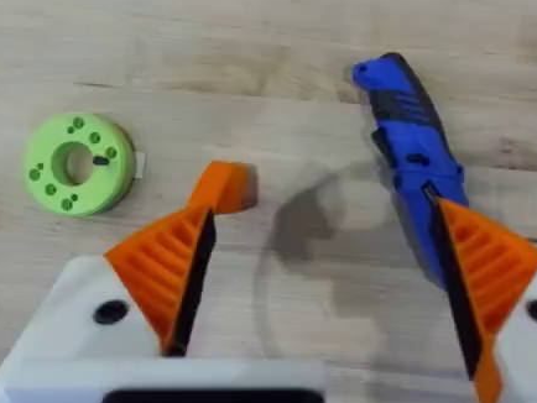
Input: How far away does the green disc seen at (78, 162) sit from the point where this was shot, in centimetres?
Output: About 39.8 centimetres from the camera.
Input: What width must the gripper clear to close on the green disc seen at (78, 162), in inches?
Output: About 3.7 inches.
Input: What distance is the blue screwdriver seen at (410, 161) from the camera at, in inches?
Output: Close to 13.9 inches.
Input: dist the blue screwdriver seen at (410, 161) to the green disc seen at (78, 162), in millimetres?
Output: Around 286 millimetres.
